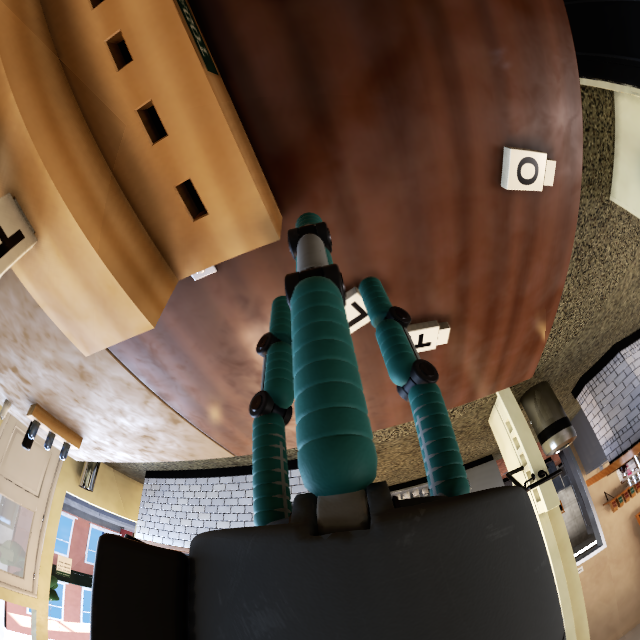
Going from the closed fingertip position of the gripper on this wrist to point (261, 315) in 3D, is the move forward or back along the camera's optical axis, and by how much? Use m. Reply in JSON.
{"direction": "forward", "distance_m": 0.091}

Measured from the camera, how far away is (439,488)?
87 millimetres

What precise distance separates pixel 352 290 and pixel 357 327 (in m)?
0.040

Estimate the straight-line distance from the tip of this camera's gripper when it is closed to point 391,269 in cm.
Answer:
9.4

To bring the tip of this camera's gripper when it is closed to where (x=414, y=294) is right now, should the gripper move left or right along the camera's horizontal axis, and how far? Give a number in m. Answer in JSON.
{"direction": "right", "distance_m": 0.088}

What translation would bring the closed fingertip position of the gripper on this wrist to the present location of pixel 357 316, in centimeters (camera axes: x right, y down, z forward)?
(3.3, 1.9, 8.8)

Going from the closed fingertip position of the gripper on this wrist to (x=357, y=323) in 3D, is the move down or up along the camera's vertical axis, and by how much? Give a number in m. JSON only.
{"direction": "down", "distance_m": 0.025}

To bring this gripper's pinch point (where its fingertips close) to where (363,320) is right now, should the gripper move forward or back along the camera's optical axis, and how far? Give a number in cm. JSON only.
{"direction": "forward", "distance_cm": 9.1}

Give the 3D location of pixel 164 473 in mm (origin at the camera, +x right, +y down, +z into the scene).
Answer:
(-1772, 1749, 2616)

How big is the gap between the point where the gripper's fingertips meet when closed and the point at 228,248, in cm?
6.6

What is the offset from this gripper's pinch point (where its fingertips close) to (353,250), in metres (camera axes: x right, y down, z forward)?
(0.025, -0.035, 0.053)

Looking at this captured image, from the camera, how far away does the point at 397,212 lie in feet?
0.681

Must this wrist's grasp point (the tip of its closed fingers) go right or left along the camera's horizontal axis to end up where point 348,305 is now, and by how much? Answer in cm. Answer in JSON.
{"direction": "right", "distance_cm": 2.3}

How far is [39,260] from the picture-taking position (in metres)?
0.108

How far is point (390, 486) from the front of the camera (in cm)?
336.9

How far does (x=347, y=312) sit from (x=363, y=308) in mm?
15

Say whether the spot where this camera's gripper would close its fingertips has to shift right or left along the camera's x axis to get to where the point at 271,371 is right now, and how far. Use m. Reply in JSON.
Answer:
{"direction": "left", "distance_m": 0.027}

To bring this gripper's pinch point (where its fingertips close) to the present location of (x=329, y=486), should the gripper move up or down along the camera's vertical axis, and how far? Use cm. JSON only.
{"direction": "down", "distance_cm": 5.1}

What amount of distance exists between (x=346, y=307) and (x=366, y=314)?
0.021 meters

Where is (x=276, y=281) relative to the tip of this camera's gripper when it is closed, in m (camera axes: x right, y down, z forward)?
(-0.039, -0.011, 0.068)
